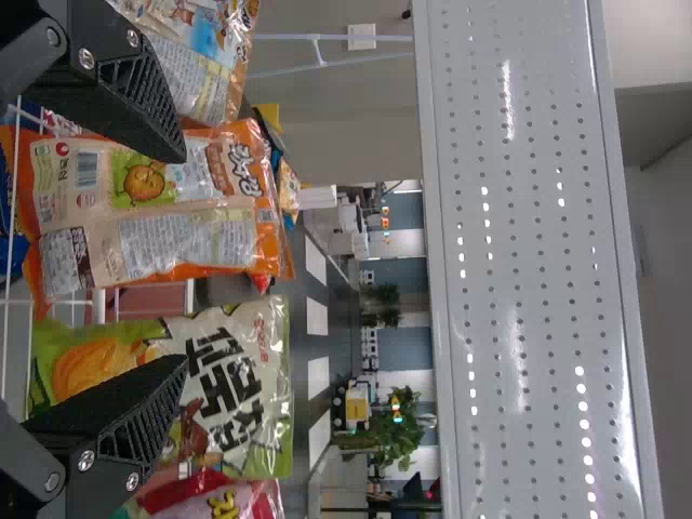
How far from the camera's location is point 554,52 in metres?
0.426

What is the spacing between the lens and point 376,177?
8.079 ft

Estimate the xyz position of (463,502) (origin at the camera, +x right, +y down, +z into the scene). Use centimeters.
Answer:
(10.3, 22.4, 38.5)

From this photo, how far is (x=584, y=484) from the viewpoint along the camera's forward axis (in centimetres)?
37.9

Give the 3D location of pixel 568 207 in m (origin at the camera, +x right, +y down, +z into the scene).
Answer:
(0.209, -0.048, 0.408)

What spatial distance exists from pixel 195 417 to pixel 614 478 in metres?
0.377

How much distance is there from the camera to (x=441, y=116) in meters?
0.428

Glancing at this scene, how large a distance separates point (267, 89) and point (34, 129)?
1567 millimetres

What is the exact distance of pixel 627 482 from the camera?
1.235ft

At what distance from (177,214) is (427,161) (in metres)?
0.241

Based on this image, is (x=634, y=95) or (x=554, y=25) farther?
(x=634, y=95)

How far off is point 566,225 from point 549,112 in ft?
0.374

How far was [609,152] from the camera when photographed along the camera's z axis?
41.0 cm

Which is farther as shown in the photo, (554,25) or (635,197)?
(635,197)

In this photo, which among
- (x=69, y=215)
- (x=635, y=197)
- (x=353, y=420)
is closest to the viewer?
(x=69, y=215)

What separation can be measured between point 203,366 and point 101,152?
20.5 centimetres

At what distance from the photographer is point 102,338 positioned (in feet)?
1.212

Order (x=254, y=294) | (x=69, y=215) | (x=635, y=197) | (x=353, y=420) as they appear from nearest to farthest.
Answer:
(x=69, y=215) → (x=254, y=294) → (x=635, y=197) → (x=353, y=420)

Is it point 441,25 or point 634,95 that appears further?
point 634,95

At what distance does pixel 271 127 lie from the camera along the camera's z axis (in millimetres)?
1772

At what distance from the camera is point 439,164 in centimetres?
42.3

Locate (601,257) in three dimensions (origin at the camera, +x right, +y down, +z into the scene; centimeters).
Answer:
(23.7, 0.1, 40.1)

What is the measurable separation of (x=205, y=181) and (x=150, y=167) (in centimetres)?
4.7
